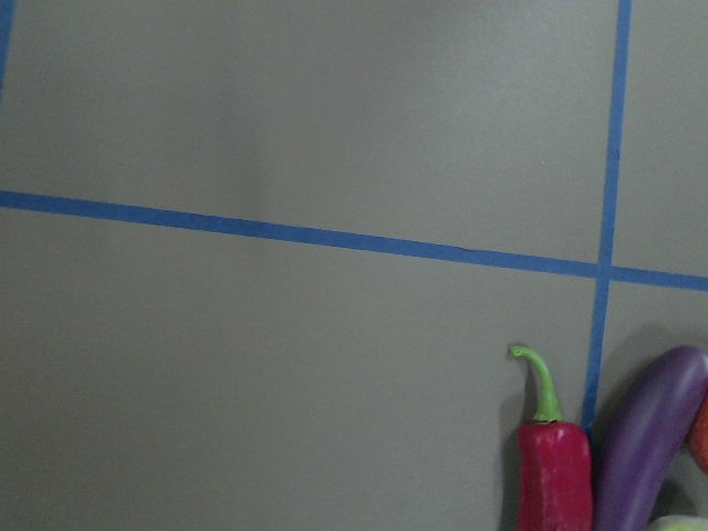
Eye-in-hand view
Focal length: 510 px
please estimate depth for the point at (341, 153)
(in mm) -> 329 mm
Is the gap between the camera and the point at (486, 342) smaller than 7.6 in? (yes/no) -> no
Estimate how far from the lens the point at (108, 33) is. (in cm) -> 31.2 cm
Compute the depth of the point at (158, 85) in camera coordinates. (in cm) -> 31.5 cm
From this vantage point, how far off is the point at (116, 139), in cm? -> 31.2 cm
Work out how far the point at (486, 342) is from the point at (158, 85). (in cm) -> 26.4 cm
